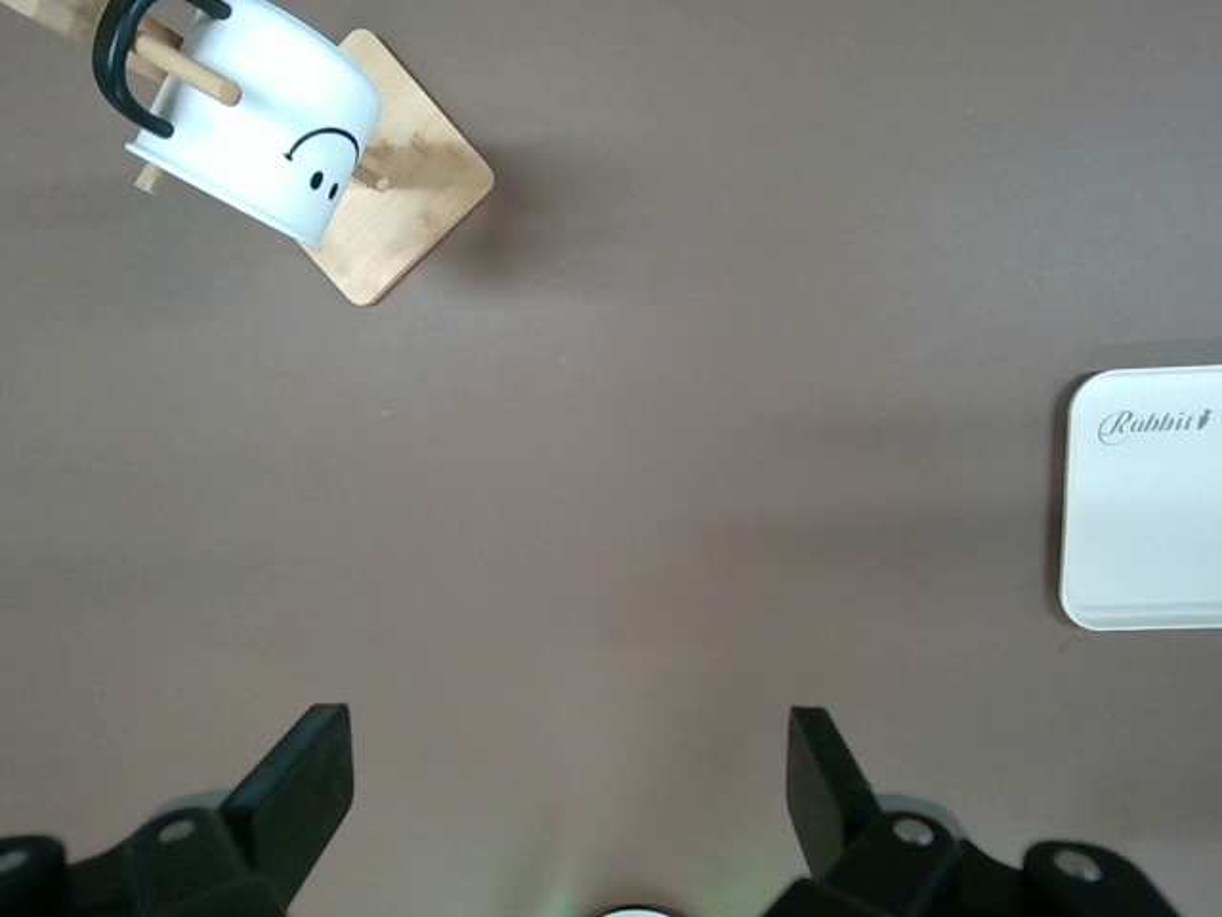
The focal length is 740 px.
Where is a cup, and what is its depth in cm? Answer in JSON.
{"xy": [258, 136], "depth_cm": 33.5}
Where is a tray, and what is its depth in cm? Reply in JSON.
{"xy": [1146, 516], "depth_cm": 61.2}
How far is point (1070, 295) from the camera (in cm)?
59.2
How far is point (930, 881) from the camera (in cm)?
9.5
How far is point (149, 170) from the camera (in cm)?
39.6
